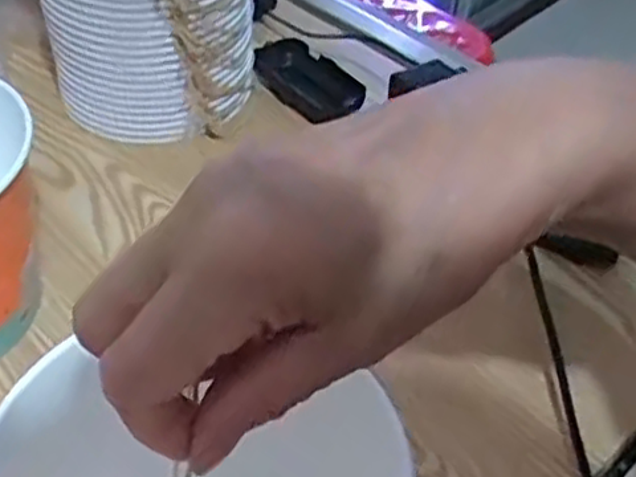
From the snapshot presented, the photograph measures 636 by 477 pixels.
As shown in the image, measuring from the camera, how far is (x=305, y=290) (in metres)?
0.19

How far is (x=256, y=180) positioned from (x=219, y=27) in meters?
0.45

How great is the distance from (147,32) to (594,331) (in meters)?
0.38

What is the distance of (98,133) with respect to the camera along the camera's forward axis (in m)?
0.67

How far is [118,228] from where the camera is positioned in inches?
23.27

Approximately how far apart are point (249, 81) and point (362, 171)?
541mm

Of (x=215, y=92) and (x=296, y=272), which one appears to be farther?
(x=215, y=92)

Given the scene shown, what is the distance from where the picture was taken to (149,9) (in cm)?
58.2

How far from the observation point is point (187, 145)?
664 millimetres

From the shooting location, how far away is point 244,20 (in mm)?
657

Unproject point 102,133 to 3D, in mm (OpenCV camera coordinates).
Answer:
(-180, -88, 675)

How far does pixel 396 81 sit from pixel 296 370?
1.489ft

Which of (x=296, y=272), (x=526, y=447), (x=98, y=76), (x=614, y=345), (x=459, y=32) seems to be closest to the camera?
(x=296, y=272)

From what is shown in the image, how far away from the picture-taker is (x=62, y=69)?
0.66m

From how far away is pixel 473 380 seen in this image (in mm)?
510

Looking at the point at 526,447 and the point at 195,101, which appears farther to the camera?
the point at 195,101

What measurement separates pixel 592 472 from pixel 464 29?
0.81 metres

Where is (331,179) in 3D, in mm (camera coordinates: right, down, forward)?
(3, -14, 196)

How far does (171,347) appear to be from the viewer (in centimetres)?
20.0

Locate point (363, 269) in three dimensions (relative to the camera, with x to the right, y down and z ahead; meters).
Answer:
(0.011, 0.007, 0.193)

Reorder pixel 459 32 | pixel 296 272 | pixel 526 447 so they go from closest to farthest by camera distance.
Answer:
pixel 296 272, pixel 526 447, pixel 459 32

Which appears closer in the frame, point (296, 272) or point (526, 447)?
point (296, 272)

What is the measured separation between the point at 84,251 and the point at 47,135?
5.54 inches
